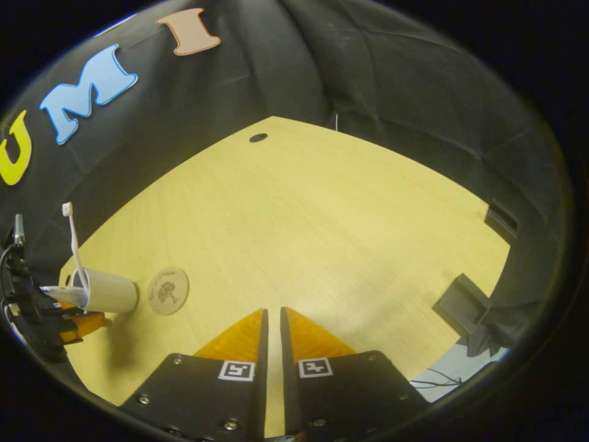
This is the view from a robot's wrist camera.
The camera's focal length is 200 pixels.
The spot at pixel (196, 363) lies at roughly 5.8 centimetres from the camera.
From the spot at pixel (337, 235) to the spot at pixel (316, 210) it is 5.7 centimetres.
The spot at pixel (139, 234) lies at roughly 36.7 centimetres from the camera.
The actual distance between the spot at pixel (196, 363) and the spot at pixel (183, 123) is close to 67.3 centimetres.
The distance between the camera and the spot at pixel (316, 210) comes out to 28.6 centimetres.
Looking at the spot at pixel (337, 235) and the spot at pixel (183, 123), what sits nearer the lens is the spot at pixel (337, 235).
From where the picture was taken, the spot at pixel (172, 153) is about 53.5 centimetres away.
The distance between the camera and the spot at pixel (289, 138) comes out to 48.5 centimetres.
